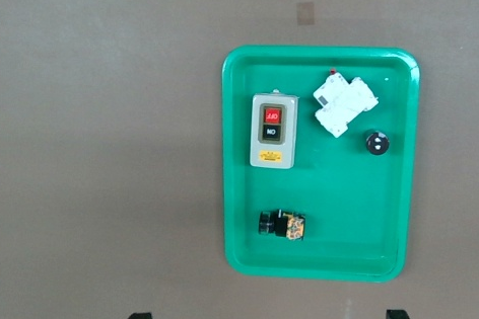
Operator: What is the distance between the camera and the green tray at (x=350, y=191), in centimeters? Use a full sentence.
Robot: The distance between the lens and the green tray at (x=350, y=191) is 57.6 centimeters.
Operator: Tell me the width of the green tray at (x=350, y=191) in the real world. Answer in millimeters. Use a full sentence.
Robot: Width-wise, the green tray at (x=350, y=191) comes in at 261 millimeters.
